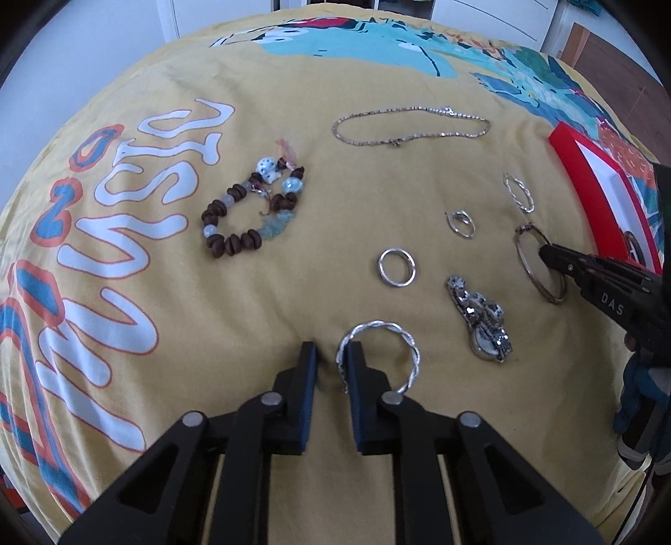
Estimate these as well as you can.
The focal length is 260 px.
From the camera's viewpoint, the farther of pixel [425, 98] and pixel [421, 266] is pixel [425, 98].
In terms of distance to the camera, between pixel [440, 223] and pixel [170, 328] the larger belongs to pixel [440, 223].
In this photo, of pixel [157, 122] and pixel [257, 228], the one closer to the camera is pixel [257, 228].
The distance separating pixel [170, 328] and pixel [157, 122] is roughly 21.9 cm.
